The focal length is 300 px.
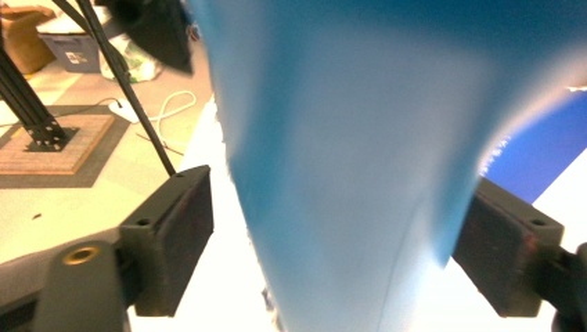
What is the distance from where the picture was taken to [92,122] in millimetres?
1544

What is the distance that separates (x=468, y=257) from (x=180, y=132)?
158.5cm

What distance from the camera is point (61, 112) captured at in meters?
1.617

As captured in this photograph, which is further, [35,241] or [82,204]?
[82,204]

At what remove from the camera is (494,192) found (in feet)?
0.254

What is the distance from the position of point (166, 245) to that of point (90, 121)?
182.0cm

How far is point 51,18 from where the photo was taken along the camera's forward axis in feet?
6.445

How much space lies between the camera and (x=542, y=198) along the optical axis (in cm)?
33.2

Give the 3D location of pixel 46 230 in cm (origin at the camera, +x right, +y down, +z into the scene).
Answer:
(-92.5, 24.4, 111.9)

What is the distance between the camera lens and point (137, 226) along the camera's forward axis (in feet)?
0.208

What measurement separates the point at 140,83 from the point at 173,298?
7.104ft

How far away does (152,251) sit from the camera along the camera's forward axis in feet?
0.208

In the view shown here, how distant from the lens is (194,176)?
3.61 inches

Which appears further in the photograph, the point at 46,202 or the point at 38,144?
the point at 38,144

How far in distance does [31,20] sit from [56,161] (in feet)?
3.927

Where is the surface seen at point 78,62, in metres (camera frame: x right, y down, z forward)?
(-1.368, -0.653, 1.899)

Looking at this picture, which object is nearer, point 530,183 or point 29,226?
point 530,183

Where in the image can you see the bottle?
(346, 172)
